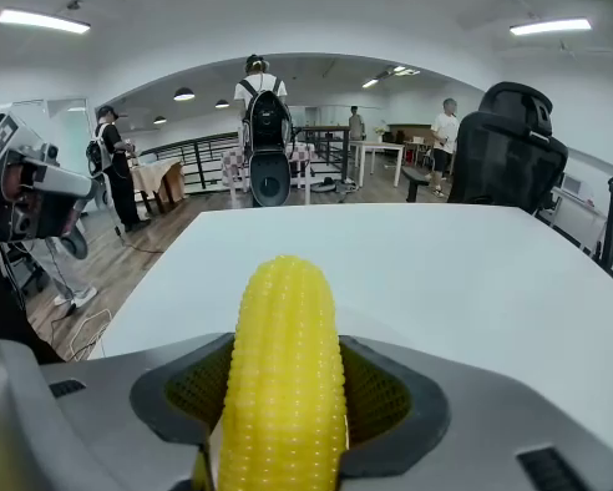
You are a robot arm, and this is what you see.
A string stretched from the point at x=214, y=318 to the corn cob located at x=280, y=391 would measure 0.11 m.
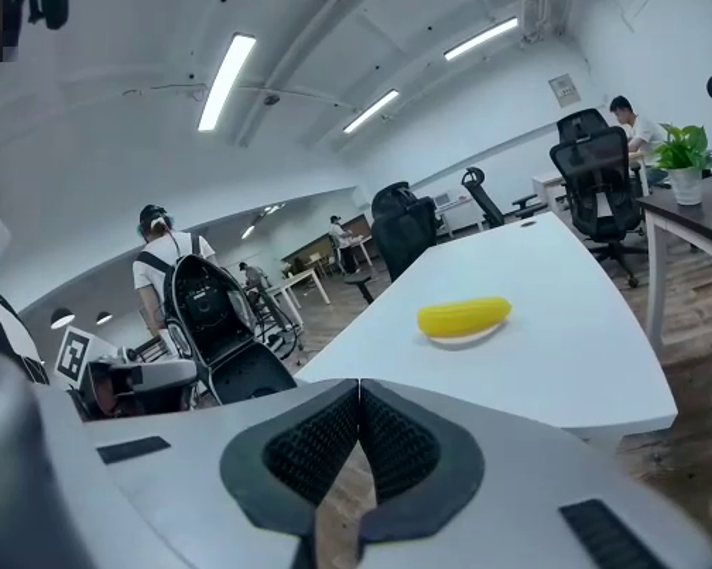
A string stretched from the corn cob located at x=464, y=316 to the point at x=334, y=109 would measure 4.67 m.
